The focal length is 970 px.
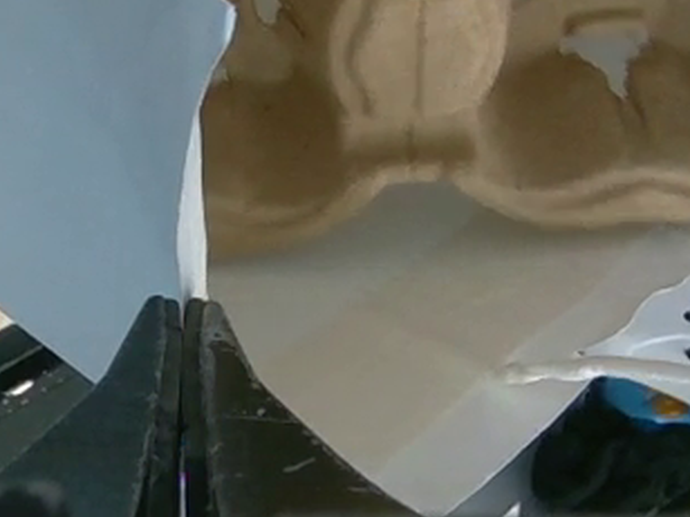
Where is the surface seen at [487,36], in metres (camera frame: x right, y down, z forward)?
(0.029, -0.047, 0.208)

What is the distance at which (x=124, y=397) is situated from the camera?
0.100m

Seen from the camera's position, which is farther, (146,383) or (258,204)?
(258,204)

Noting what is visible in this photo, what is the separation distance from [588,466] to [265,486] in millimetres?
915

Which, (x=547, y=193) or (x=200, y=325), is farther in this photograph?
(x=547, y=193)

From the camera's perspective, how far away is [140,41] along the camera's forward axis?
130 millimetres

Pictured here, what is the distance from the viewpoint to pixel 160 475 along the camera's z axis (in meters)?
0.081

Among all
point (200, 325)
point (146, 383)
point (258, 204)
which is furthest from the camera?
point (258, 204)

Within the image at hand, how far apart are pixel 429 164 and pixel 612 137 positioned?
4.8 cm

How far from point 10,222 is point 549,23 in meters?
0.141

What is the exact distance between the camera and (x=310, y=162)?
21.5cm

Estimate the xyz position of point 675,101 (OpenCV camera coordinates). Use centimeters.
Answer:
(7.7, -3.8, 24.4)

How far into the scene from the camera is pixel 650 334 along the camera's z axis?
52.3 cm

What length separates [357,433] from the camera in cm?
21.2

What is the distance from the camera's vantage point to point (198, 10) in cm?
11.9

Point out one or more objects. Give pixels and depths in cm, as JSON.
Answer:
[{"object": "brown pulp cup carrier", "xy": [563, 27], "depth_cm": 24.9}]

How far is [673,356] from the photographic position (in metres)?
0.520

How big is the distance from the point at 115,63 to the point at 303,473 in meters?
0.076
